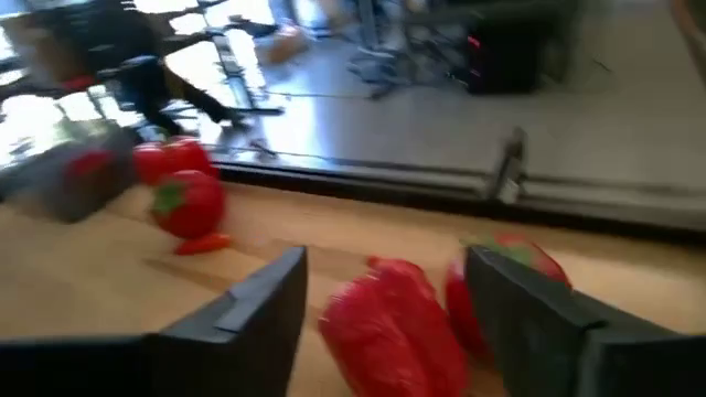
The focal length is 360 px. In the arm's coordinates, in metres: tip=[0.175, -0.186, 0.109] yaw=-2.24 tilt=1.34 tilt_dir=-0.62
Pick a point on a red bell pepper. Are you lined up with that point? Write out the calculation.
Red bell pepper: at (386, 332)
Going straight down, the gripper lands: below the image
Gap right in the image ≈ -0.013 m
Gap up in the image ≈ 0.028 m
Image right, in the arm's axes = (cos(yaw), sin(yaw)) = (cos(-2.24), sin(-2.24)) = (-0.620, -0.784)
Image up, in the arm's axes = (-sin(yaw), cos(yaw)) = (0.784, -0.620)
Move = gap right × image right + gap up × image up = -0.013 × (-0.620, -0.784) + 0.028 × (0.784, -0.620) = (0.030, -0.007) m
Goal = tip + move = (0.175, -0.186) + (0.030, -0.007) = (0.205, -0.193) m
Length of the move = √(0.030² + (-0.007)²) = 0.031 m
Lined up (within 0.02 m)? 0.031 ≥ 0.02, so no
